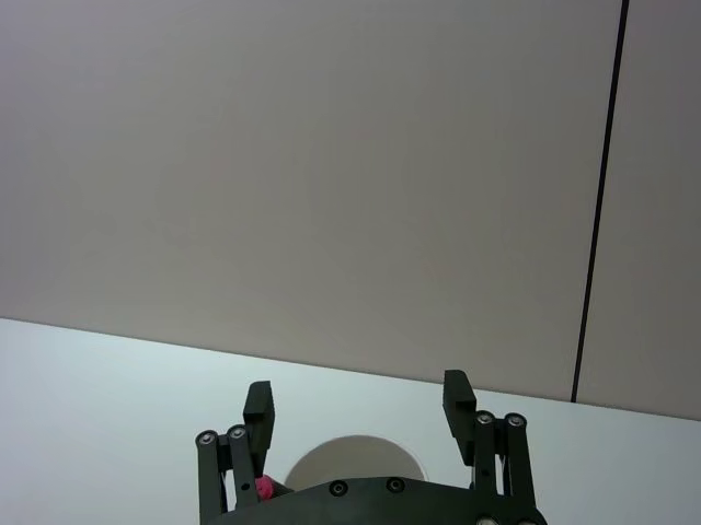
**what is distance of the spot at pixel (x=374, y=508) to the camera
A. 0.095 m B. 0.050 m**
A.

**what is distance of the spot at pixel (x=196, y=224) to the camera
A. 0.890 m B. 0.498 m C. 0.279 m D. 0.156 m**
B.

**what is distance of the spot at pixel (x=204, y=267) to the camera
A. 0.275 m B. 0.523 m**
B.

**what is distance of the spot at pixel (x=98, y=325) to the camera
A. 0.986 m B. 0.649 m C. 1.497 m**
B.

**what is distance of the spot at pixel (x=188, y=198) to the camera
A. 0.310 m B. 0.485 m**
B.

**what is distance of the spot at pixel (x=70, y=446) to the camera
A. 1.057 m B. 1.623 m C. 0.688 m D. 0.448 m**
D.

